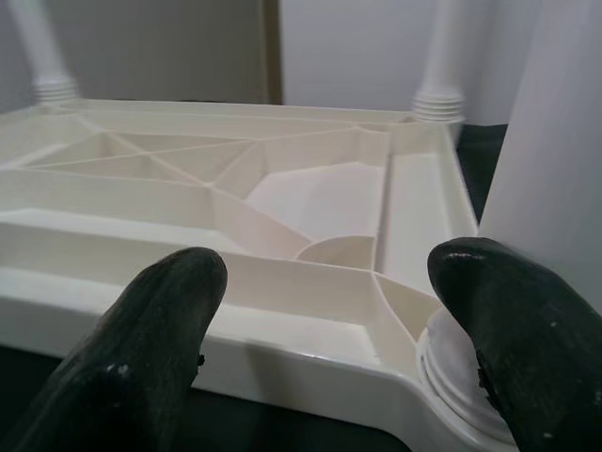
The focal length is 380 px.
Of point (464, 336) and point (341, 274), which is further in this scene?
point (341, 274)

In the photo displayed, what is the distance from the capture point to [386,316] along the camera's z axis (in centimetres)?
14.4

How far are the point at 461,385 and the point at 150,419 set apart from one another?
7.7 cm

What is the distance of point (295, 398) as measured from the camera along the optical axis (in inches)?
5.44

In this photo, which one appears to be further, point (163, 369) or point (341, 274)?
point (341, 274)

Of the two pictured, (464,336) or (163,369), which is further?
(464,336)

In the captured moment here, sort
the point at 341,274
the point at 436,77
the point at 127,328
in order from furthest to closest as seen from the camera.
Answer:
the point at 436,77 > the point at 341,274 > the point at 127,328

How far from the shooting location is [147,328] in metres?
0.06

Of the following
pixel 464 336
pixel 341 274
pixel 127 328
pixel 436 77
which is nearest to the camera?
pixel 127 328

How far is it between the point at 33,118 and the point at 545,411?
1.746 feet

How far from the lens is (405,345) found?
0.13m

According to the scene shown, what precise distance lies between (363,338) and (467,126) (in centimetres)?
31.7

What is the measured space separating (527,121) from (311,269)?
0.10 metres

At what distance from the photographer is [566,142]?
0.252 ft

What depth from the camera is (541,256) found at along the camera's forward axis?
0.289 ft

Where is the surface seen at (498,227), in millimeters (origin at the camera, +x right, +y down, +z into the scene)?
(49, 2, 95)

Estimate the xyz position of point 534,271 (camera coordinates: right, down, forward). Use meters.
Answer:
(0.044, 0.010, 0.072)

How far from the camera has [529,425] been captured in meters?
0.06

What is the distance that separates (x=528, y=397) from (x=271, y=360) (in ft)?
0.28

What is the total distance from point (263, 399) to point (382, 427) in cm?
4.4

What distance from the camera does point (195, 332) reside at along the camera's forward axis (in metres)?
0.08

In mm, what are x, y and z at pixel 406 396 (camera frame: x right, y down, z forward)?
(32, 54, 116)

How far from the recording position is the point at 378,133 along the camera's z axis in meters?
0.36
